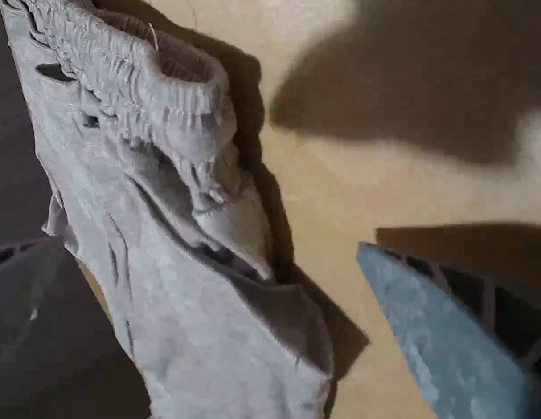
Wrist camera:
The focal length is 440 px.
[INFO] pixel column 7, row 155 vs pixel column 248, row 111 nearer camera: Pixel column 248, row 111
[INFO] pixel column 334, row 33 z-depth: 10.7 centimeters
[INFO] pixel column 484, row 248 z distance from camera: 10.6 centimeters
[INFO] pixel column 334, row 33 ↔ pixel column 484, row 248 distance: 6.3 centimeters
